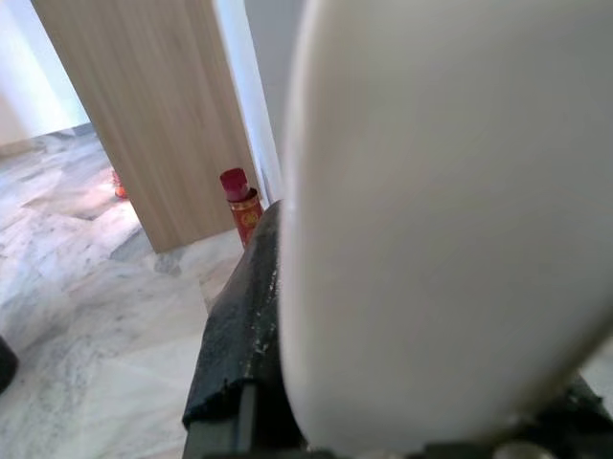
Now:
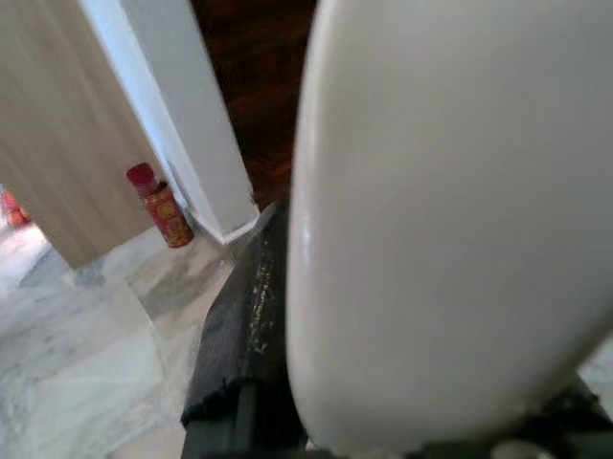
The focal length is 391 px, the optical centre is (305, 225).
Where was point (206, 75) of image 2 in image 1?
hidden
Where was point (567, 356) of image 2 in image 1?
on the gripper
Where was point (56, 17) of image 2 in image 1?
[191, 19]
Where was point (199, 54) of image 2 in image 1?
hidden
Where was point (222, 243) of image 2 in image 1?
hidden
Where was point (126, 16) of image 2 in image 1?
[252, 30]
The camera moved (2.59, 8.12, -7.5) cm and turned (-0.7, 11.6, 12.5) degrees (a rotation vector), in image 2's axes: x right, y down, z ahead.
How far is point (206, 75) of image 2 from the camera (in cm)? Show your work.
Match in image 1: hidden, so can't triangulate
Depth by eye ≈ 95.0 cm
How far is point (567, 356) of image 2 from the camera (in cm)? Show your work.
Match in image 1: it moves with the camera, so can't triangulate
Depth by eye ≈ 6.3 cm
